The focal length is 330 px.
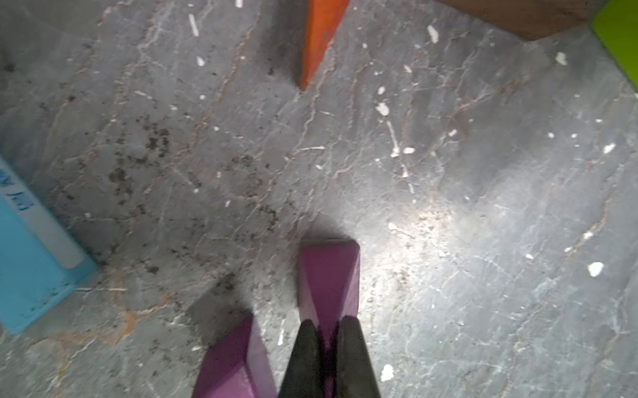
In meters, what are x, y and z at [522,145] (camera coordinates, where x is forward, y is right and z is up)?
(0.142, 0.092, 0.023)

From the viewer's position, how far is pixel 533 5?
10.5 cm

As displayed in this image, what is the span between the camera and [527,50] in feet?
0.437

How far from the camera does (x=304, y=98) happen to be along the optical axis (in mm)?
129

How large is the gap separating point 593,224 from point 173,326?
195 mm

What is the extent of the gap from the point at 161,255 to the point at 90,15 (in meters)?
0.089

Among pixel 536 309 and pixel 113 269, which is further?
pixel 536 309

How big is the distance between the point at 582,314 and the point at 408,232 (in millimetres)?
100

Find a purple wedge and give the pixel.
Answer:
(330,278)

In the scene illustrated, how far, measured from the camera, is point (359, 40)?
12.6 cm

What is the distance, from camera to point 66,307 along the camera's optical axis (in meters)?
0.138

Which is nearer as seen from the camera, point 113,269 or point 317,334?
point 317,334

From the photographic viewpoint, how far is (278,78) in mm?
126

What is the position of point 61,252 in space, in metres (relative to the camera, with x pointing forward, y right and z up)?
(0.124, -0.093, -0.017)

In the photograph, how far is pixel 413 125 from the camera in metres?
0.135

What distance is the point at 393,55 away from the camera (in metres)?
0.128

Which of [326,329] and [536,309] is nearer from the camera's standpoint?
[326,329]

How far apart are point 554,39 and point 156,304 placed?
20.0cm
